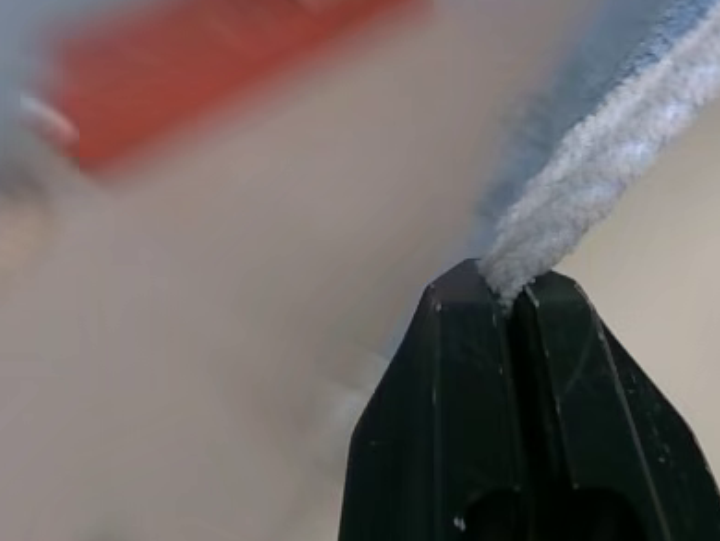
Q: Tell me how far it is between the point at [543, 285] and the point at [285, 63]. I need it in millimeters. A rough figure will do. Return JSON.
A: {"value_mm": 372}
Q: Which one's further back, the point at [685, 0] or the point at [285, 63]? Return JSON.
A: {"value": "point at [285, 63]"}
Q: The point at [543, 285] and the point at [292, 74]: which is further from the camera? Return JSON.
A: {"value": "point at [292, 74]"}
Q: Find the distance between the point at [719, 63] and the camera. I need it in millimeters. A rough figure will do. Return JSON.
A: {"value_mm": 85}
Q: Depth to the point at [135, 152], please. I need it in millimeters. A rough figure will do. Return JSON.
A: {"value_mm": 442}
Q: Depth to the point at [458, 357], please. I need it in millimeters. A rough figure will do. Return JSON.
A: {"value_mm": 71}
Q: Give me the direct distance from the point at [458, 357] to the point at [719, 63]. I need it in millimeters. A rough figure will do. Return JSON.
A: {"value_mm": 50}
